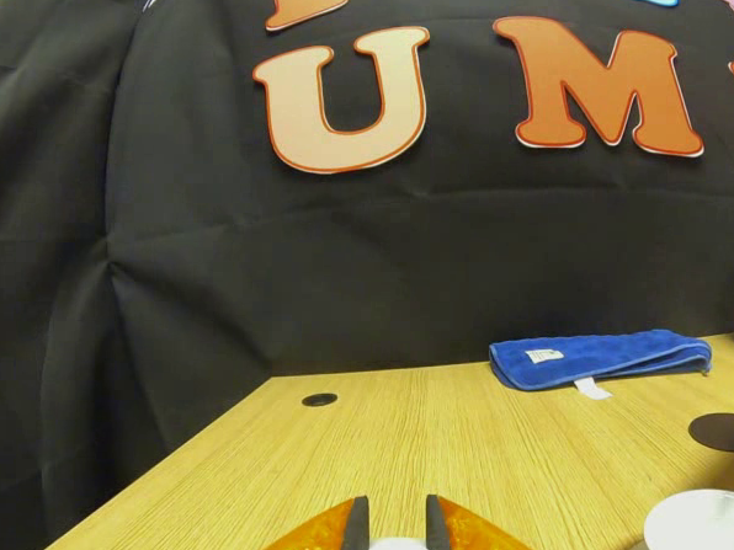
- more distant: the spot at <253, 347> or the spot at <186, 462>: the spot at <253, 347>
- depth reading for the spot at <492, 410>: 44.7 cm
- distant one of the spot at <157, 533>, the spot at <431, 243>: the spot at <431, 243>
- depth to the spot at <394, 150>: 60.6 cm
- the spot at <203, 386> depth value: 68.1 cm
- the spot at <394, 150> / the spot at <157, 533> distance: 63.5 cm
- distance between the spot at <186, 462> and the spot at <203, 386>: 34.5 cm
